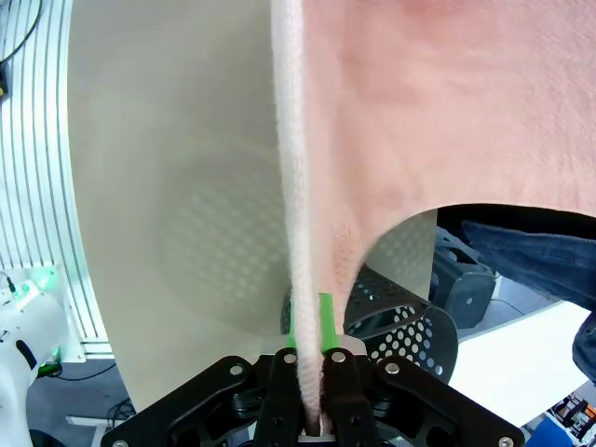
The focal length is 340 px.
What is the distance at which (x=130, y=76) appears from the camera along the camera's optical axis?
404mm

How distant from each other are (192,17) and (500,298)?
6.635ft

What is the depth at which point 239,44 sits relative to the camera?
42.6 cm

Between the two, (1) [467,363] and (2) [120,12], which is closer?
(2) [120,12]

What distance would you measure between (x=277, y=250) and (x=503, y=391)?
835 millimetres

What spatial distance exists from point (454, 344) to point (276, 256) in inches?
11.79

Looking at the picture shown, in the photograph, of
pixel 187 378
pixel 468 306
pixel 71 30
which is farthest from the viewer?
pixel 468 306

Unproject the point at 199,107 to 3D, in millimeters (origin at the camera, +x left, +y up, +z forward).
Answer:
(139, 171, 440)

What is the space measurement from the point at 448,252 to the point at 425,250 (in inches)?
39.36

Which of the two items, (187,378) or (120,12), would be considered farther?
(187,378)

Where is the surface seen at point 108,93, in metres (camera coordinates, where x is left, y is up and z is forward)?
(0.272, 0.194, 0.402)

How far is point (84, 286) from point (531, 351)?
116.8 centimetres

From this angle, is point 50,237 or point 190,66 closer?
point 190,66

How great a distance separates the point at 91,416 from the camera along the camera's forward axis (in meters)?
1.502

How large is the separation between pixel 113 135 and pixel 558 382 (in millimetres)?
1514

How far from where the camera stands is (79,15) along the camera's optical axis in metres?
0.352

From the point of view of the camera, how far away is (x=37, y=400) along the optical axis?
4.605 feet

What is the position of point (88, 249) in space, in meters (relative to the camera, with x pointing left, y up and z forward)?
(0.325, -0.030, 0.453)

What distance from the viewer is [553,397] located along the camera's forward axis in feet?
3.075

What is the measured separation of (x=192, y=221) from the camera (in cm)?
48.1

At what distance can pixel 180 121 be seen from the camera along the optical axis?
438 millimetres

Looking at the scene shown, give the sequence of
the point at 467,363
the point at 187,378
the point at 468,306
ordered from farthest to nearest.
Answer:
1. the point at 468,306
2. the point at 467,363
3. the point at 187,378

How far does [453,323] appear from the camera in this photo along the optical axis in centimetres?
40.9
